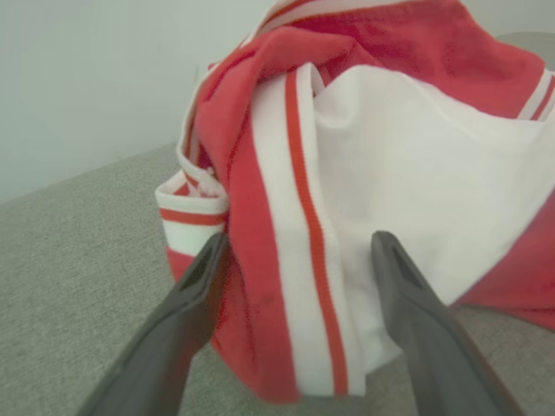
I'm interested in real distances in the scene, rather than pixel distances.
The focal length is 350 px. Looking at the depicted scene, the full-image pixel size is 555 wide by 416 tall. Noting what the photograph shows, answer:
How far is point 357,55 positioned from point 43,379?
184mm

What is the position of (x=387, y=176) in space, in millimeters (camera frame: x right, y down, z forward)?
(41, -12, 127)

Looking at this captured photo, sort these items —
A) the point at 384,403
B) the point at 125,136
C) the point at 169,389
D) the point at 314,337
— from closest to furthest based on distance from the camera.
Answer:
the point at 169,389 < the point at 314,337 < the point at 384,403 < the point at 125,136

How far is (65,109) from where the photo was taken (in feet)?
1.28

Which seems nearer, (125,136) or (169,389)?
(169,389)

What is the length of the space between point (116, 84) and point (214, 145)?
1.156 feet

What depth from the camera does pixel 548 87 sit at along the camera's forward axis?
0.15 metres

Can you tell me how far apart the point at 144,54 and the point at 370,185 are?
370 millimetres

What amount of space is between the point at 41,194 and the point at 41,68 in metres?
0.21

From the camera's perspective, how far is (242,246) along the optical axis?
102 mm

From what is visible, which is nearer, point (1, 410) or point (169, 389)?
point (169, 389)

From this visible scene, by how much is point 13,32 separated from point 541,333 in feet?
1.54

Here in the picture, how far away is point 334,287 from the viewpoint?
9.5cm

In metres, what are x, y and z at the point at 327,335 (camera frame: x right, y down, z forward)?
(0.014, 0.036, 0.093)

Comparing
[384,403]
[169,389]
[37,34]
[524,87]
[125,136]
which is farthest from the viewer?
[125,136]

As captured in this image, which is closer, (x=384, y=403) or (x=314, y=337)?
(x=314, y=337)

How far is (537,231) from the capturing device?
0.417ft

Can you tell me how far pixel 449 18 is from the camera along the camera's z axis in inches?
5.93

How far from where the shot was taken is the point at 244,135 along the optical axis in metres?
0.12

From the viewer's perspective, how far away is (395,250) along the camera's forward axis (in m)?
0.09

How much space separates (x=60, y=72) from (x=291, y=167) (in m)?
0.37

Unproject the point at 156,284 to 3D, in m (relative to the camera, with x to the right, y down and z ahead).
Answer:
(-0.055, 0.035, 0.159)

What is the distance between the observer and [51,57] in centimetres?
36.2
